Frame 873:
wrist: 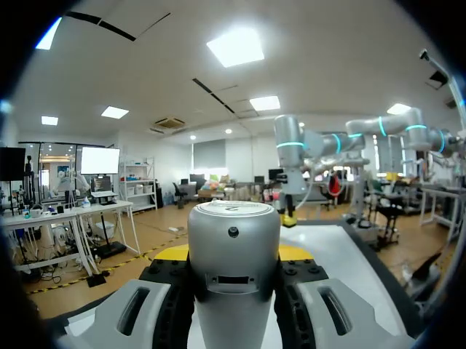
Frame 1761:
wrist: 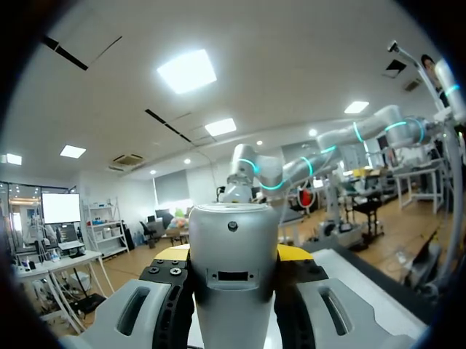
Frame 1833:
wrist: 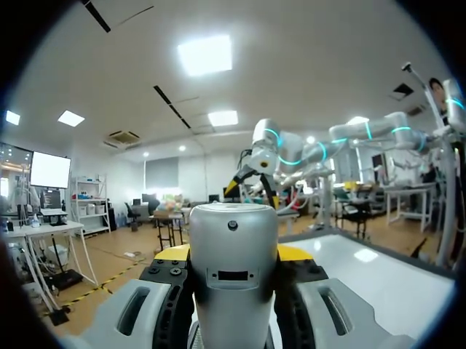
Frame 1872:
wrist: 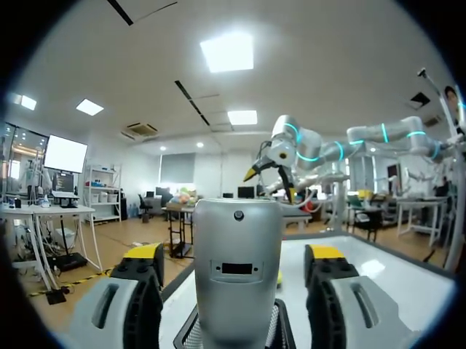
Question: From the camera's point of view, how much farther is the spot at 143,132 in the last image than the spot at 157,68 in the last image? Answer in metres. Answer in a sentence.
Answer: The additional distance from the camera to the spot at 143,132 in the last image, beyond the spot at 157,68 in the last image, is 2.12 m.

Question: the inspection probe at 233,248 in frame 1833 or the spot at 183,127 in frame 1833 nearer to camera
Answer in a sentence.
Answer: Of the inspection probe at 233,248 in frame 1833 and the spot at 183,127 in frame 1833, the lower depth value goes to the inspection probe at 233,248 in frame 1833.

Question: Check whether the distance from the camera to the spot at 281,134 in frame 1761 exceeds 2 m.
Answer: Yes

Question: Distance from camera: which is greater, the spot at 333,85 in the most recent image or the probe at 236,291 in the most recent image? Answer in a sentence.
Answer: Ranking the spot at 333,85 in the most recent image and the probe at 236,291 in the most recent image by depth, the farther comes out as the spot at 333,85 in the most recent image.

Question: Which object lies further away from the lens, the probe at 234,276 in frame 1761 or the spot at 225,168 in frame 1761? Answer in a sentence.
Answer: Seen from the camera, of the probe at 234,276 in frame 1761 and the spot at 225,168 in frame 1761 the further one is the spot at 225,168 in frame 1761.

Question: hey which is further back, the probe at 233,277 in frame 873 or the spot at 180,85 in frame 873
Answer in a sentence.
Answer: Of the probe at 233,277 in frame 873 and the spot at 180,85 in frame 873, the one sitting further away is the spot at 180,85 in frame 873.

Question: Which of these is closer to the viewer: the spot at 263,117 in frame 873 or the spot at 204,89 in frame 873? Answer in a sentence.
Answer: In the comparison between the spot at 263,117 in frame 873 and the spot at 204,89 in frame 873, the closer to the camera is the spot at 204,89 in frame 873.

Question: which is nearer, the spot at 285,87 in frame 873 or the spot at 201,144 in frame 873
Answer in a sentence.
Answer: The spot at 285,87 in frame 873 and the spot at 201,144 in frame 873 differ in depth, and the closer of them is the spot at 285,87 in frame 873.

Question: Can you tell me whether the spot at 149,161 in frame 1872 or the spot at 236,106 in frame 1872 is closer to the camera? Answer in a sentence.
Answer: From the camera's viewpoint, the closer of the spot at 149,161 in frame 1872 and the spot at 236,106 in frame 1872 is the spot at 236,106 in frame 1872.

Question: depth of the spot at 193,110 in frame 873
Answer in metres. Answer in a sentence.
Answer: As far as I can tell, the spot at 193,110 in frame 873 is 3.30 m from the camera.

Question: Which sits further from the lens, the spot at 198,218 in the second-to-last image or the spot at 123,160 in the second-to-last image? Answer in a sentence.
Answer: Measured from the camera, the farther of the spot at 123,160 in the second-to-last image and the spot at 198,218 in the second-to-last image is the spot at 123,160 in the second-to-last image.

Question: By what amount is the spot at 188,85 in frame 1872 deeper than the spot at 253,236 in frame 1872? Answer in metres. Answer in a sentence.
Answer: How much farther the spot at 188,85 in frame 1872 is than the spot at 253,236 in frame 1872 from the camera: 1.99 m.

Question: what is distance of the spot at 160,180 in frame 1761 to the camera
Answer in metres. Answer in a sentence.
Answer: Seen from the camera, the spot at 160,180 in frame 1761 lies at a depth of 5.22 m.

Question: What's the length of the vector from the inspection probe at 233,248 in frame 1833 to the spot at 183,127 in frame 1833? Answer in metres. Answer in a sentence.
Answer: Measured in 3D, the distance from the inspection probe at 233,248 in frame 1833 to the spot at 183,127 in frame 1833 is 3.77 m.

